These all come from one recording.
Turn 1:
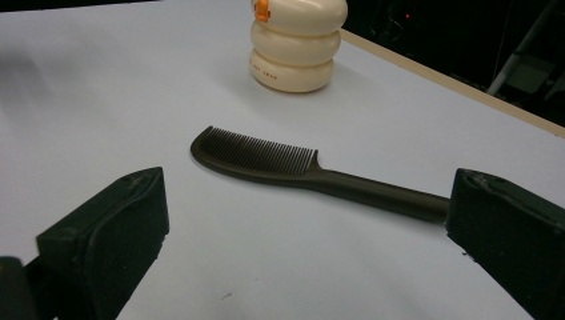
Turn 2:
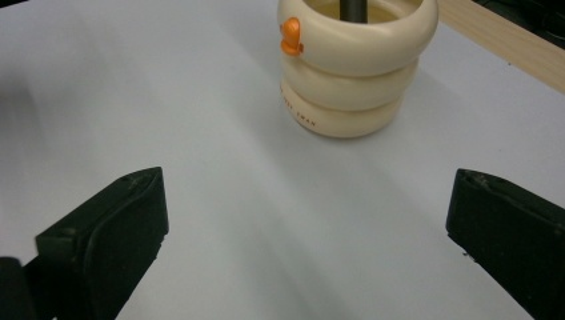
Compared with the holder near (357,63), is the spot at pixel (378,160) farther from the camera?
Yes
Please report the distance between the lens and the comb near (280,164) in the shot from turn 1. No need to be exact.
The z-distance from the camera to the comb near (280,164) in the shot from turn 1 is 23 centimeters.
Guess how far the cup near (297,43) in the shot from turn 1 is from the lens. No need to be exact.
The range from the camera to the cup near (297,43) in the shot from turn 1 is 29 centimeters.
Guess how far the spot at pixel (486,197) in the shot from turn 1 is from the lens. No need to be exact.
Looking through the camera, the spot at pixel (486,197) in the shot from turn 1 is about 8 centimeters away.
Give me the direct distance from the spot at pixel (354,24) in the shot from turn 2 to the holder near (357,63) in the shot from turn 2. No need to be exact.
The distance separating the spot at pixel (354,24) in the shot from turn 2 and the holder near (357,63) in the shot from turn 2 is roughly 2 centimeters.
